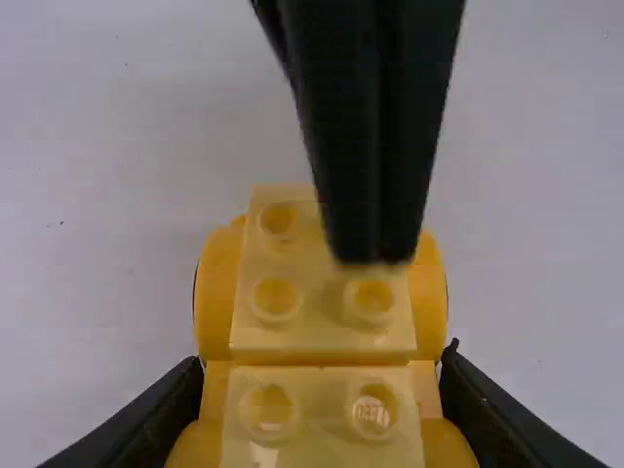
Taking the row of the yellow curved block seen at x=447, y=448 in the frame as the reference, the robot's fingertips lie above it.
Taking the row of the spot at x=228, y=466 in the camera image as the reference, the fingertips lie above it.
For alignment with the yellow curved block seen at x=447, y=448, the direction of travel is right.
